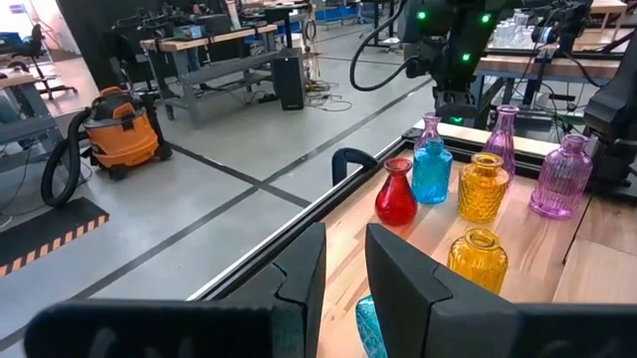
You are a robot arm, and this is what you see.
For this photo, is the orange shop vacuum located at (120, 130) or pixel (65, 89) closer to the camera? The orange shop vacuum located at (120, 130).
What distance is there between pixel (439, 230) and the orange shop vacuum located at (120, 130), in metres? Around 2.64 m.
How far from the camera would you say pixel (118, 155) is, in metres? Estimated at 2.51 m.
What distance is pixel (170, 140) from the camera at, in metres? Pixel (170, 140) sits about 3.13 m away.
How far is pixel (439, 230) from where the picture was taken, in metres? The depth is 0.51 m.
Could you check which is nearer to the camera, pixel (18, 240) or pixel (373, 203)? Closer: pixel (373, 203)
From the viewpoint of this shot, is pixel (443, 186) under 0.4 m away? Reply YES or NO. NO
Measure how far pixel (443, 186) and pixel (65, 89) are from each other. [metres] About 5.23 m apart.
